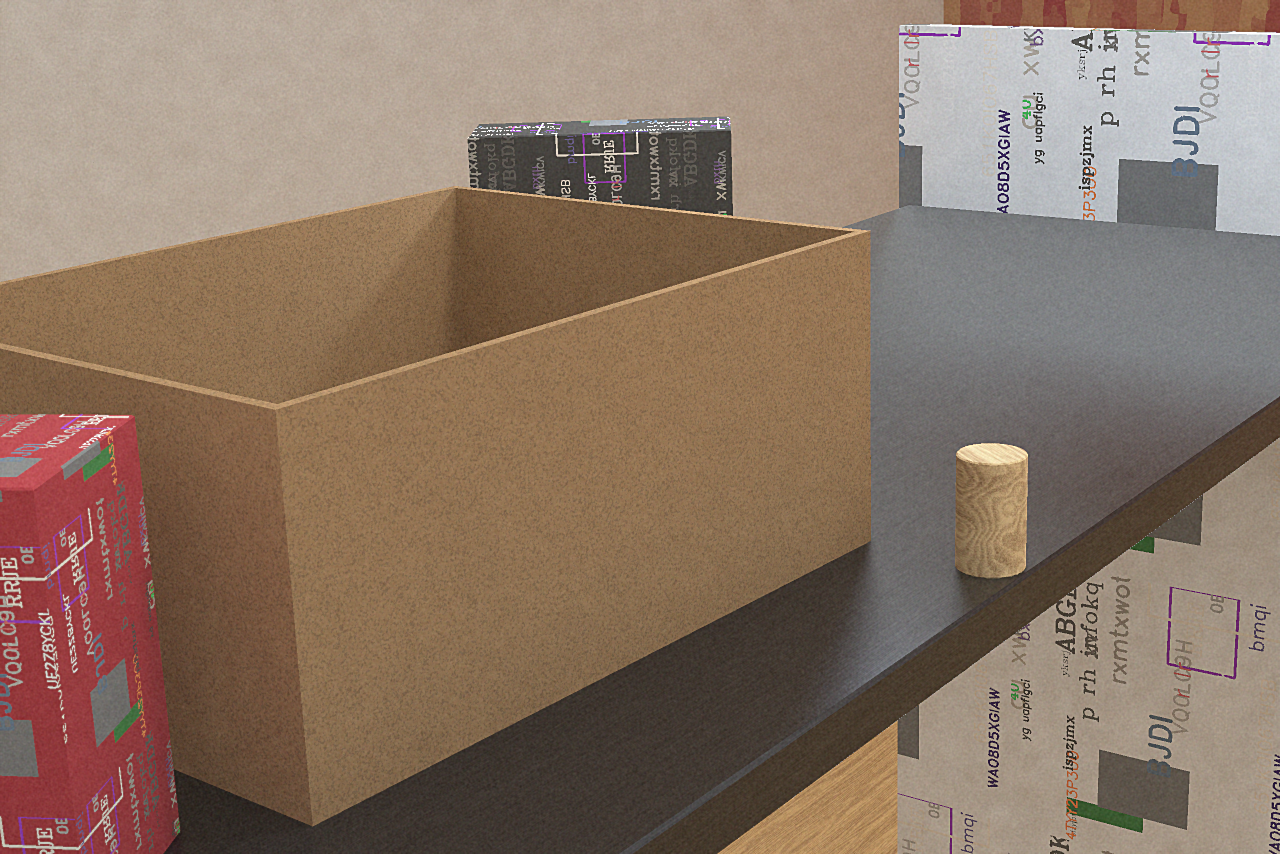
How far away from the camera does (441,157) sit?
472.8 cm

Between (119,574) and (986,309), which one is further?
(986,309)

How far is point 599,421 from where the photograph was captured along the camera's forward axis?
0.878 m

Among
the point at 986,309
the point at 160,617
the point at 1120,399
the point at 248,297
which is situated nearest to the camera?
the point at 160,617

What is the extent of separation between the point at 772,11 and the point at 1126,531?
421.5 centimetres

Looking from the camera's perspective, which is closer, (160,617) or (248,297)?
(160,617)

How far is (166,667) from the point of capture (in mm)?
817

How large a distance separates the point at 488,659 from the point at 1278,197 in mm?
1214

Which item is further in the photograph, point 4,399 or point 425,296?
point 425,296

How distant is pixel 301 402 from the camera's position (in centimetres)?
74.0

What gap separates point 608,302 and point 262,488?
0.428 metres

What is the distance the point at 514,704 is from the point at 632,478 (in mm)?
117

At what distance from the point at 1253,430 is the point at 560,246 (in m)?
0.469

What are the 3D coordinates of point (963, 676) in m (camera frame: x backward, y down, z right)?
(-2.155, 0.271, 0.351)

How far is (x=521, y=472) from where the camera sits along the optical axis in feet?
2.764

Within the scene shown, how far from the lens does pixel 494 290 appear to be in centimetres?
120.2

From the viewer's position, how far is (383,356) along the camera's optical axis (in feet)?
3.863

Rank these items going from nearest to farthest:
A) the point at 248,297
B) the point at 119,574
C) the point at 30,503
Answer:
the point at 30,503, the point at 119,574, the point at 248,297

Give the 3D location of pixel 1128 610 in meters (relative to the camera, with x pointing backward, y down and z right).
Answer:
(-2.017, 0.187, 0.497)

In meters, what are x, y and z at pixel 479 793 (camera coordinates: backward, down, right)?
(-0.801, 0.148, -0.065)

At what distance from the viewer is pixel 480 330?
121.8 cm

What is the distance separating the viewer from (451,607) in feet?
2.695

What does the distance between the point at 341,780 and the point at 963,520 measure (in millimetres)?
374
